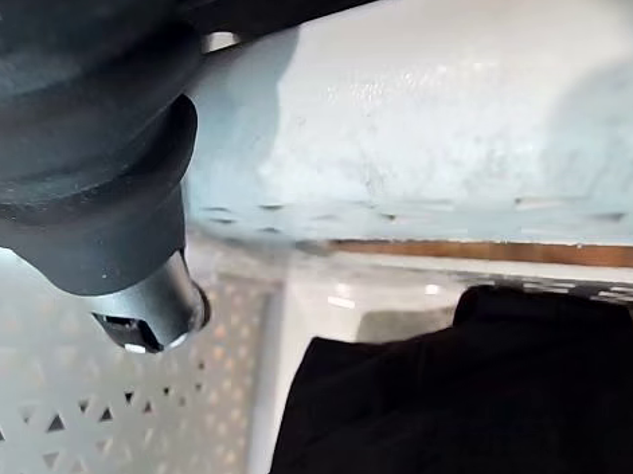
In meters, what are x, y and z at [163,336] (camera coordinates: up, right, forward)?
(-0.023, -0.036, 0.091)

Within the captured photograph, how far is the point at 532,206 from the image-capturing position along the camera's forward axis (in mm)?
74

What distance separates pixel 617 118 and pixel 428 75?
0.082 ft

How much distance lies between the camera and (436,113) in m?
0.064

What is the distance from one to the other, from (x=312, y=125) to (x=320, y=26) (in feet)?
0.052

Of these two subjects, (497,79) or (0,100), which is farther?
(497,79)

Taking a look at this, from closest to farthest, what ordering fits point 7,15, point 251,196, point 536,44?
1. point 7,15
2. point 536,44
3. point 251,196

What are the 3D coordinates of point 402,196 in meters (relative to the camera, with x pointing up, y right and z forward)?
(0.007, 0.015, 0.076)

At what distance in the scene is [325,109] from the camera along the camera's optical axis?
7.1 cm

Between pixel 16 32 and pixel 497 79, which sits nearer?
pixel 16 32

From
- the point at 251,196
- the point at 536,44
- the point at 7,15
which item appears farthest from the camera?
the point at 251,196

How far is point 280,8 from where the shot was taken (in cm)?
8.3

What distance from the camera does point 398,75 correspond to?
62 millimetres

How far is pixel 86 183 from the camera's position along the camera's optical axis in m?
0.052

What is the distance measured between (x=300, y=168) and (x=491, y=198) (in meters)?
0.033

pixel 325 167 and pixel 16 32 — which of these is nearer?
pixel 16 32

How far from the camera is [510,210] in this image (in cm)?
7.6

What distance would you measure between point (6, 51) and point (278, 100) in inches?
1.74

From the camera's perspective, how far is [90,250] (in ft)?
0.200

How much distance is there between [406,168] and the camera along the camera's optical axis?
0.071 metres

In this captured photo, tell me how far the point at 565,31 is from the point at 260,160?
48 mm

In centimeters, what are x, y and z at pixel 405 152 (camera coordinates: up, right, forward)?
(1.4, 1.4, 6.9)

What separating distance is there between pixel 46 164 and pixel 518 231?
8.2cm
